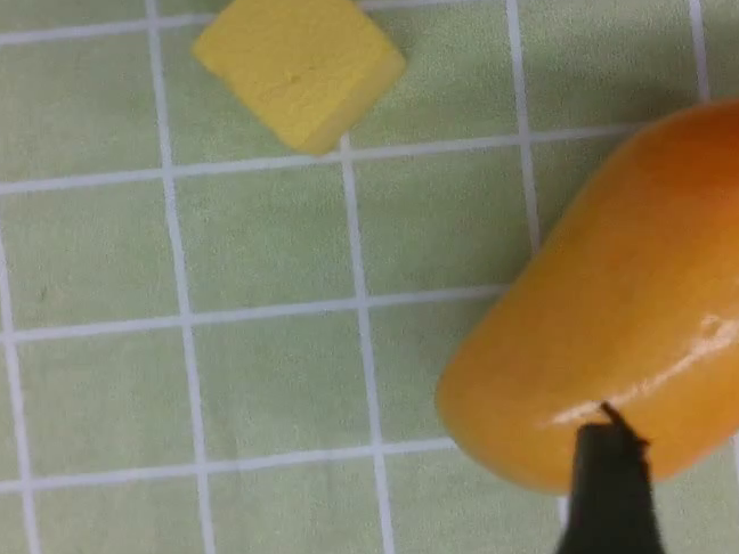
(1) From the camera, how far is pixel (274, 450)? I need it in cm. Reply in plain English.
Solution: Looking through the camera, pixel (274, 450) is about 28.5 cm away.
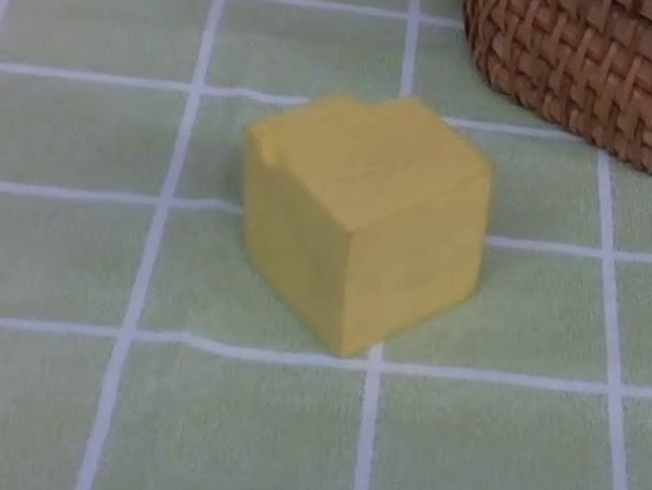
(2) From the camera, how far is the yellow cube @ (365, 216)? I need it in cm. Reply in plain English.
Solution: Looking through the camera, the yellow cube @ (365, 216) is about 24.8 cm away.
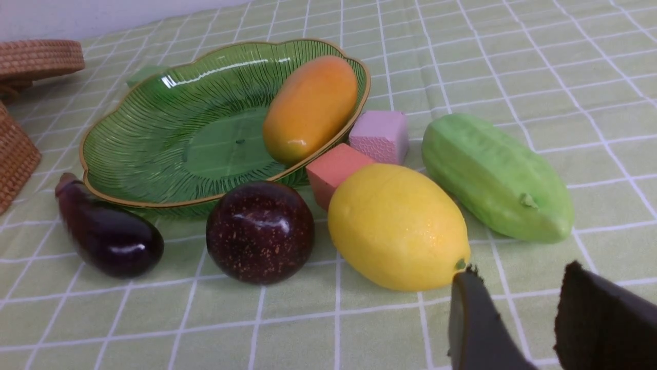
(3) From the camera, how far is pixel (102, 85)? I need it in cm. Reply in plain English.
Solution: Looking through the camera, pixel (102, 85) is about 60.9 cm away.
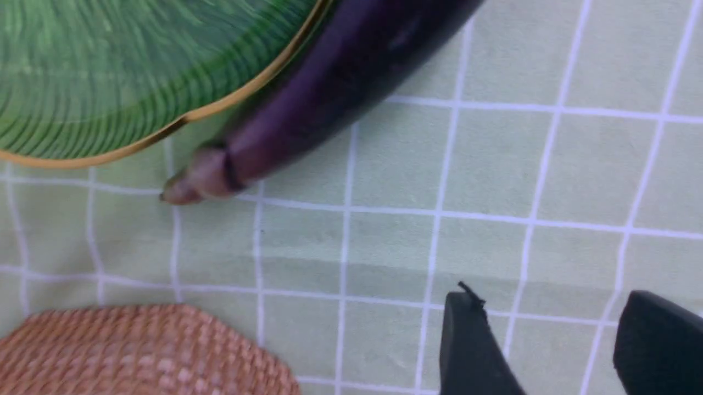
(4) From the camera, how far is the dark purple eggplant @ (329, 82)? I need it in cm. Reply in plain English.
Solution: Looking through the camera, the dark purple eggplant @ (329, 82) is about 17.1 cm away.
